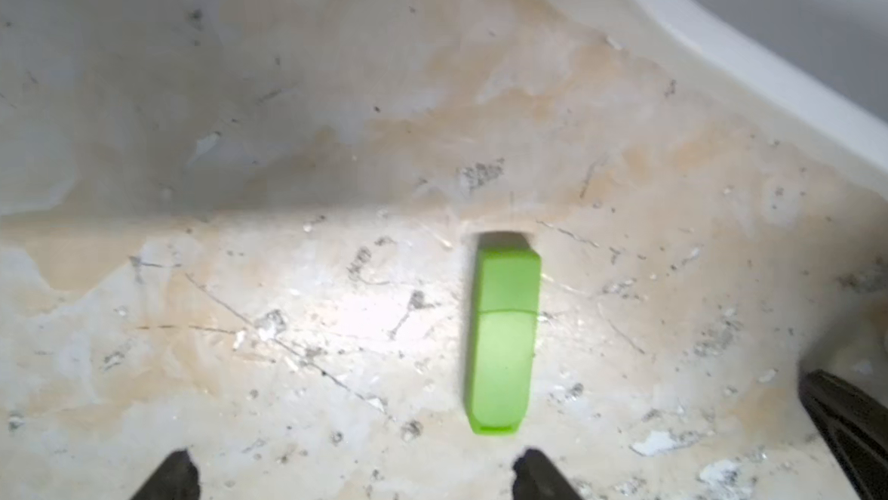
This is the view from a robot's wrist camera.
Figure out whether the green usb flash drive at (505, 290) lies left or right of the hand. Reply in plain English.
The answer is right.
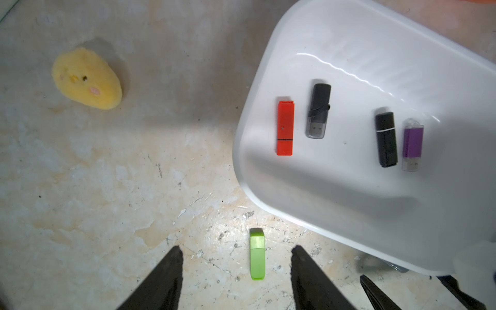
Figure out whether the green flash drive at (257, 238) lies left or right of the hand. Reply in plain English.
The answer is right.
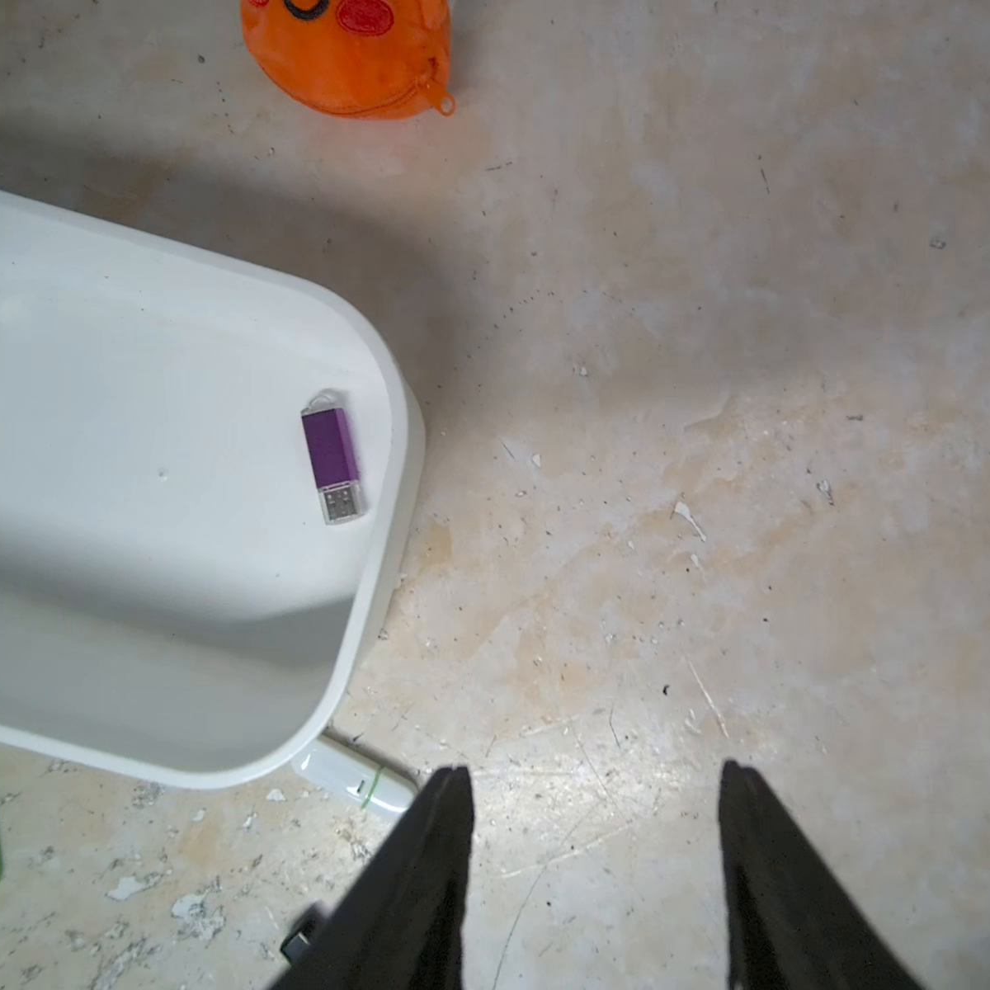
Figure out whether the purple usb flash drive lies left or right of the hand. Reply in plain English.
The answer is left.
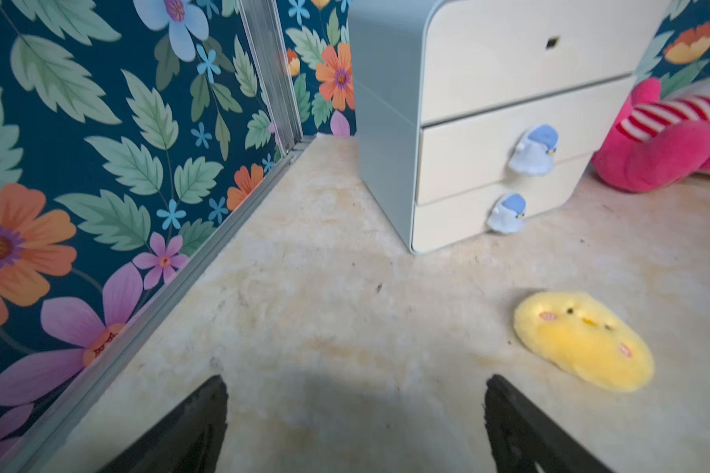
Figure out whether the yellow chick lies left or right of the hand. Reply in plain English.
The answer is right.
